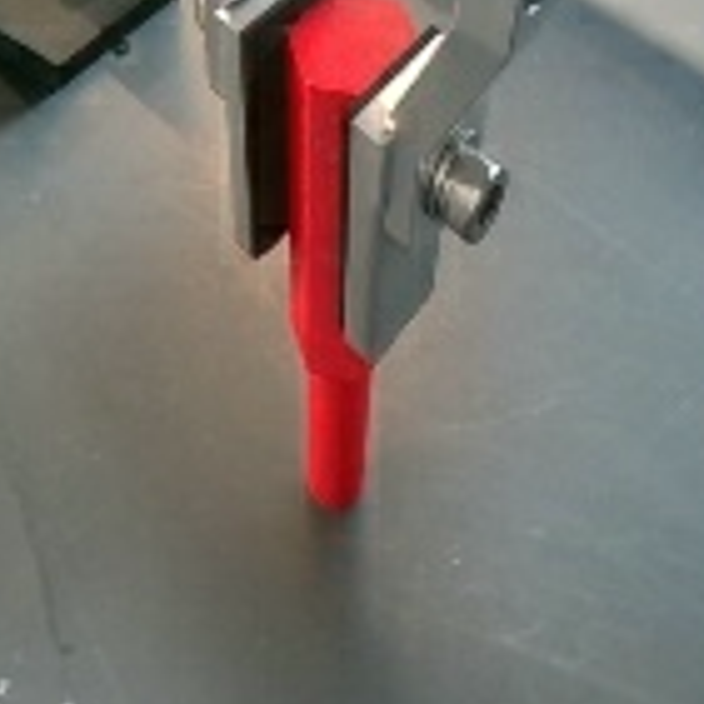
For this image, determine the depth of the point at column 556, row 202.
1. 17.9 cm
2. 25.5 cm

2. 25.5 cm

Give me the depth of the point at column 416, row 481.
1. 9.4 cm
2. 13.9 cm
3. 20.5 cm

3. 20.5 cm

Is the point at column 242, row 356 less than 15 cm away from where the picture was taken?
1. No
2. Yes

1. No

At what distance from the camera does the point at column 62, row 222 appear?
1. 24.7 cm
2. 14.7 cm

1. 24.7 cm

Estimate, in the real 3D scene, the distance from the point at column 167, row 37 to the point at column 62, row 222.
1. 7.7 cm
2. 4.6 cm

1. 7.7 cm

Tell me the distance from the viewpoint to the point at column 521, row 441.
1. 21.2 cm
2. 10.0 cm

1. 21.2 cm

